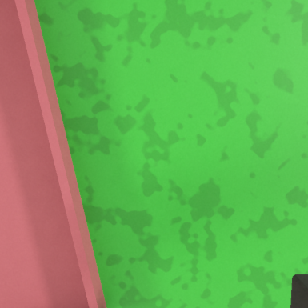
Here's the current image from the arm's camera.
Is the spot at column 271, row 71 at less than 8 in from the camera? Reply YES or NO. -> YES
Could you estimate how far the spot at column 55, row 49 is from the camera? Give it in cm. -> approx. 14 cm
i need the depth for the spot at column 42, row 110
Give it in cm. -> approx. 13 cm
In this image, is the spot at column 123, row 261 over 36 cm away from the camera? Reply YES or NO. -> NO
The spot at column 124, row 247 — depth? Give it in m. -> approx. 0.15 m
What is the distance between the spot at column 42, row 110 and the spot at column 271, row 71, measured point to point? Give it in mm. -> approx. 81 mm
